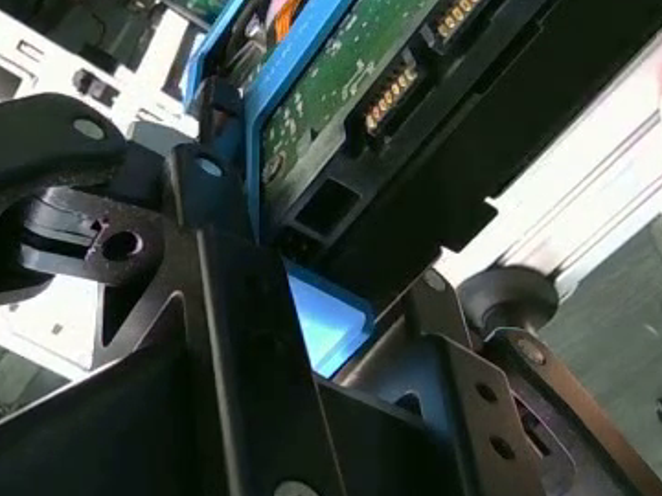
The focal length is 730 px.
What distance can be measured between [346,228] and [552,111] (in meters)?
0.037

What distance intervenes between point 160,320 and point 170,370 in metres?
0.016

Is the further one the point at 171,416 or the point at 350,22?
the point at 350,22

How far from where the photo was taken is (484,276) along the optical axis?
557 millimetres

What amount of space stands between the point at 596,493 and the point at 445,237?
0.143ft

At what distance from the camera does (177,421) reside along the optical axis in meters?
0.076

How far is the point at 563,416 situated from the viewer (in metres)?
0.121

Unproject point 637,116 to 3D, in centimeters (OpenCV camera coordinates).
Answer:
(19.4, -8.5, 49.0)

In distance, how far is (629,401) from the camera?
1.808 m

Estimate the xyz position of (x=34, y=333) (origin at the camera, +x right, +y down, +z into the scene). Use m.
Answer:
(-0.246, 0.072, 0.581)

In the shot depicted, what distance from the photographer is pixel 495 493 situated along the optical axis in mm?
86

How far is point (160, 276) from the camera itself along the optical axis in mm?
101

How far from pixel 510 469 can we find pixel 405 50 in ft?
0.203

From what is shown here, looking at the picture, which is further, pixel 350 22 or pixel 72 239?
pixel 350 22

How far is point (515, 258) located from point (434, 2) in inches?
18.02

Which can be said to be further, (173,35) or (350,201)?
(173,35)

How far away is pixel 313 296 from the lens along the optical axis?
123 mm

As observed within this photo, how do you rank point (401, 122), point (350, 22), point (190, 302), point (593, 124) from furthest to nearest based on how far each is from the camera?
point (593, 124), point (350, 22), point (401, 122), point (190, 302)

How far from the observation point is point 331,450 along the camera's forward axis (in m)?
0.078

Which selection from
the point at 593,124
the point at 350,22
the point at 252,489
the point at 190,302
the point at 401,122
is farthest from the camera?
the point at 593,124

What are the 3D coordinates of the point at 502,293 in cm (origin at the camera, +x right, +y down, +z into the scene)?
(12.4, 3.2, 55.8)

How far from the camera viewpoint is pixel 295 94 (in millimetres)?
149

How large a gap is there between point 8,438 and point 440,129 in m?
0.077
